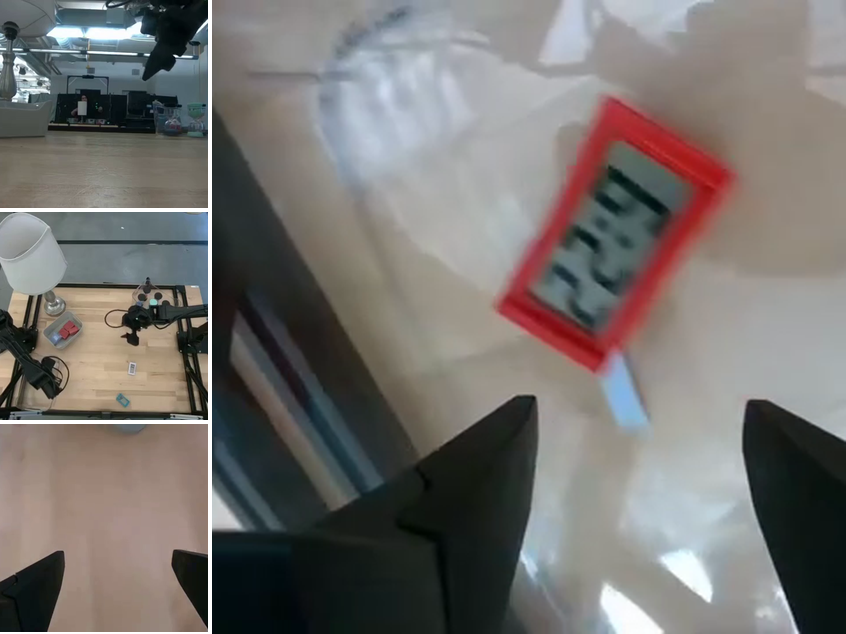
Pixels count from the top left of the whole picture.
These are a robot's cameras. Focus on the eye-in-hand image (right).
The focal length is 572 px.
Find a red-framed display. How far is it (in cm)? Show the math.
Pixel: (616, 237)
Edge pixels: (572, 358), (686, 141)
Span in the image = sqrt((686 - 572)^2 + (358 - 141)^2) = 245 px
Real span ≈ 6.1 cm
Distance from the camera = focal length * real span / span in the image = 572 * 6.1 / 245 = 14.2 cm
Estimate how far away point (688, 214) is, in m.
0.134
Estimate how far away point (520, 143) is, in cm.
15.2
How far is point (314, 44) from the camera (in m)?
0.154
